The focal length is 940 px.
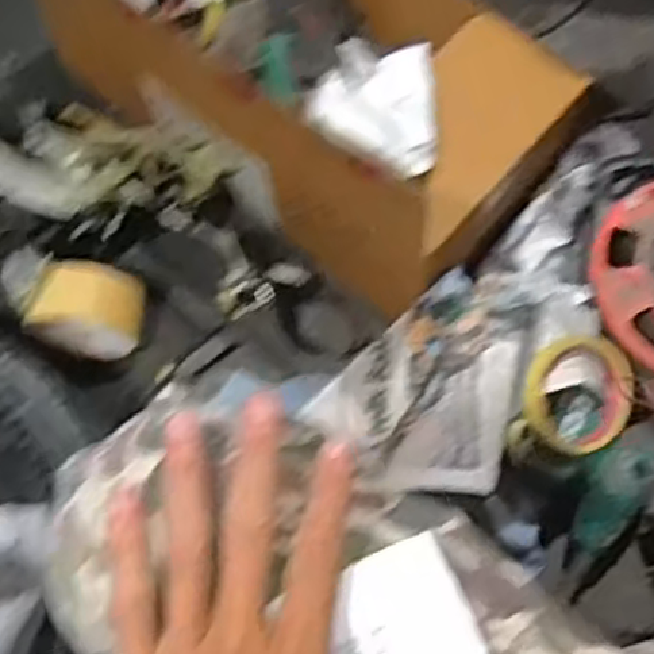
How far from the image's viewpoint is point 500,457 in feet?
2.283

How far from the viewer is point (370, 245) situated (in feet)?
2.470

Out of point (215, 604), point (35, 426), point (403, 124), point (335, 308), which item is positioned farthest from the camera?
point (335, 308)

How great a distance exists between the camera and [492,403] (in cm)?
71.6

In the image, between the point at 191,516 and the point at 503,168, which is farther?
the point at 503,168

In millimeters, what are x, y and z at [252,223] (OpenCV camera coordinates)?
(-69, -97, 877)

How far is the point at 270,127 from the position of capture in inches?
28.01

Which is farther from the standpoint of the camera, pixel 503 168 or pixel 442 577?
pixel 503 168

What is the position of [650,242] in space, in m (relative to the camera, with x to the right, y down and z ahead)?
(0.278, -0.073, 0.791)

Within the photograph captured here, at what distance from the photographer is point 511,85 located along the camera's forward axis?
2.635 feet

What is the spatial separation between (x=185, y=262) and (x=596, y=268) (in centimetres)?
38.1

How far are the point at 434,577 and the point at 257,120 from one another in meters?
0.437

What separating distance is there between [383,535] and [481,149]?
1.522 feet

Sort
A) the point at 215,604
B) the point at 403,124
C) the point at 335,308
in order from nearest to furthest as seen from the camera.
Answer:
1. the point at 215,604
2. the point at 403,124
3. the point at 335,308

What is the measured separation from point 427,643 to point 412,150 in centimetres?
45.0

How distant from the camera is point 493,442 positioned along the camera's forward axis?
0.698 m

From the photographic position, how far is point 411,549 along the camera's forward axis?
0.379m

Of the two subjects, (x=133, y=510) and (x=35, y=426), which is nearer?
(x=133, y=510)

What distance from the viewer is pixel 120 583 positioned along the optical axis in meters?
0.353

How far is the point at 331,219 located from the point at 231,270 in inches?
5.95

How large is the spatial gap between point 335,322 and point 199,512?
507 mm

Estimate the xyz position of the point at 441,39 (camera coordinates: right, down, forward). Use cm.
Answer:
(10.4, -25.9, 83.9)

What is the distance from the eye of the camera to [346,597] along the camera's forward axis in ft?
1.200
